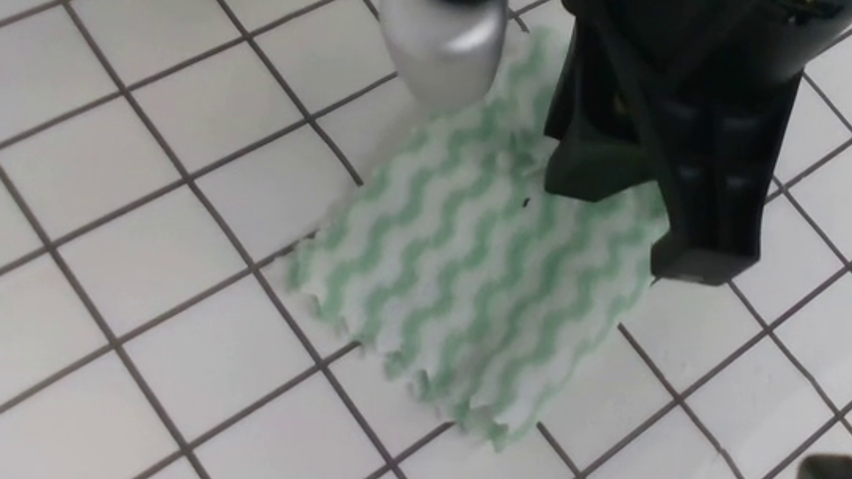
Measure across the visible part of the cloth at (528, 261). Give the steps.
True span ≈ 10.1 cm
Opposite edges: (406, 141), (605, 338)
Span in pixels = √((605 − 406)² + (338 − 141)²) = 280 px
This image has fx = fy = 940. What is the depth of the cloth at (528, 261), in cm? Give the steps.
Distance = focal length × true span ÷ span in pixels = 940 × 10.1 ÷ 280 = 33.9 cm
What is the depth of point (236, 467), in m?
0.291
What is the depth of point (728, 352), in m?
0.344
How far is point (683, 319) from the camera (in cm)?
34.4
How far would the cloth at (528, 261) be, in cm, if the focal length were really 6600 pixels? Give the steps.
Distance = focal length × true span ÷ span in pixels = 6600 × 10.1 ÷ 280 = 238.1 cm
